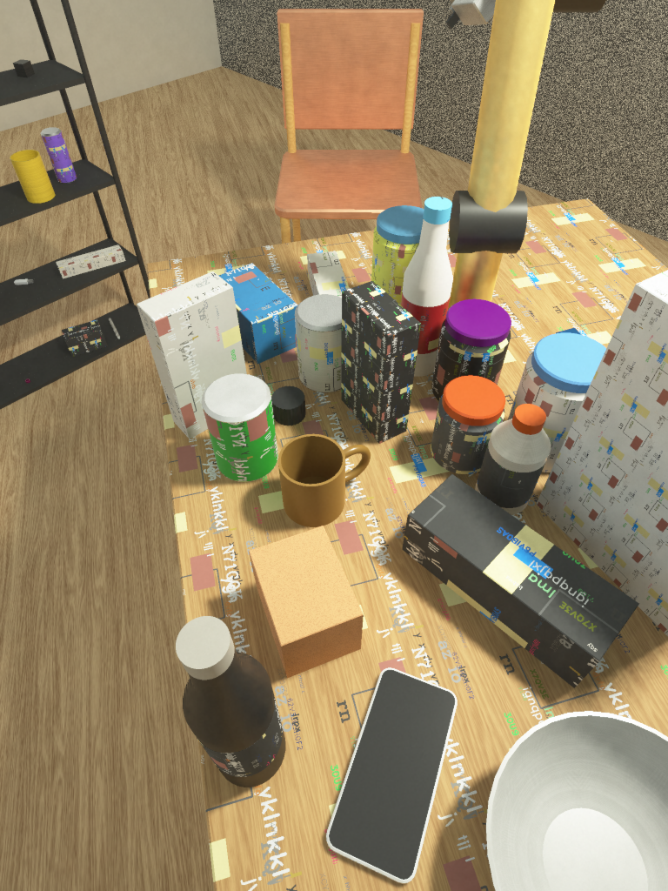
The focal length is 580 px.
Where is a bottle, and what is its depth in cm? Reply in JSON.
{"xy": [515, 459], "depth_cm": 58.0}
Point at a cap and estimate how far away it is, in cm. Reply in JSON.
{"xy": [289, 405], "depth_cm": 72.0}
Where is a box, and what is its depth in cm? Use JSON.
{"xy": [262, 313], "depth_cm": 77.5}
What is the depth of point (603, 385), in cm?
50.4
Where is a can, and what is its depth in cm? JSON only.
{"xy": [319, 342], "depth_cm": 70.7}
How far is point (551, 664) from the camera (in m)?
0.531
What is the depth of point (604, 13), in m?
2.166
